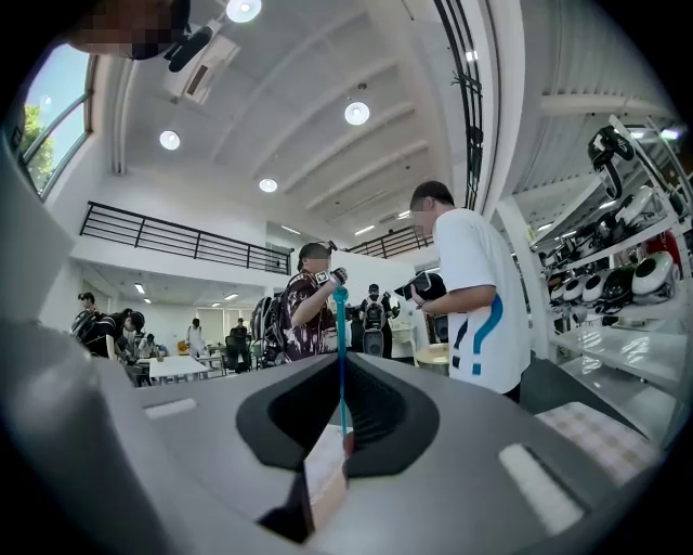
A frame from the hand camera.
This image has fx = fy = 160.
Determine the additional camera distance of the spot at pixel [316, 215] over the spot at pixel [213, 365].
[1] 5.65 metres
[2] 3.89 metres
[2] 3.89 metres
How far away does the spot at pixel [197, 281] sit from the point where this was shot?
[1] 3.41 metres
[2] 1.69 metres
[3] 6.90 metres
[1] 3.41 metres
distance from camera to the spot at pixel [233, 207]?
[1] 13.61 metres
[2] 2.43 metres
[3] 7.66 metres
[4] 4.31 metres
[4] 4.31 metres
